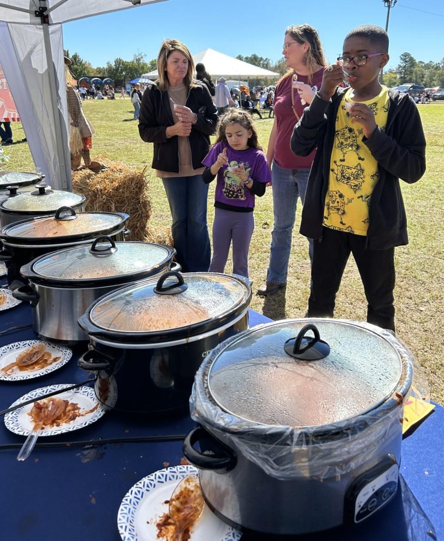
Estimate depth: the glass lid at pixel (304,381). Looks like 105.3 centimeters.
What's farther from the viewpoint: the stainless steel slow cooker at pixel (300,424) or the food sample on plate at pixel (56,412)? The food sample on plate lies farther out.
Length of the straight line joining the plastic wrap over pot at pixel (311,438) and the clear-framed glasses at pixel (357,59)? I'd say 116.5 centimeters.
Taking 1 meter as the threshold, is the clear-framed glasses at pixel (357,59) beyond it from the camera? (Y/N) Y.
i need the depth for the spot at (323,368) I'd estimate 107.6 centimeters.
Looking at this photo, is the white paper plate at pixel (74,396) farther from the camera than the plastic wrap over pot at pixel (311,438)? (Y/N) Y.
